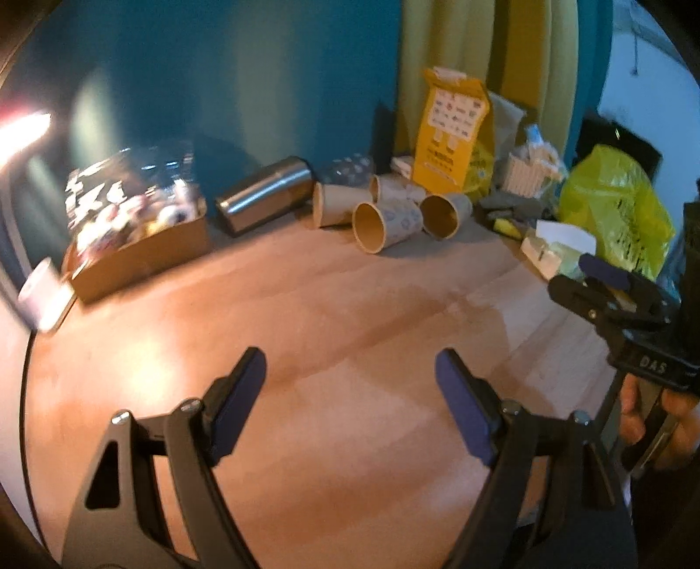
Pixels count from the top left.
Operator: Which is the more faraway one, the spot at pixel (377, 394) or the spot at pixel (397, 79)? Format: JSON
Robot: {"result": "spot at pixel (397, 79)"}
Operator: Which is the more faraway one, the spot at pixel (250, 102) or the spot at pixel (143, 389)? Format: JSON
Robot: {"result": "spot at pixel (250, 102)"}
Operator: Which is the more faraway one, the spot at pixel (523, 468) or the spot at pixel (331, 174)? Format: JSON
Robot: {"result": "spot at pixel (331, 174)"}
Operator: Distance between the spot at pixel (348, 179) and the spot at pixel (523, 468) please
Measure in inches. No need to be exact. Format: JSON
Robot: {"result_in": 19}
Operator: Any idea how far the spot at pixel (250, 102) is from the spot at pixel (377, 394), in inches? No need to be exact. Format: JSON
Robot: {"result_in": 18}
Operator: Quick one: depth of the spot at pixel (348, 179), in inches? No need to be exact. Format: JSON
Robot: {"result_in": 18}
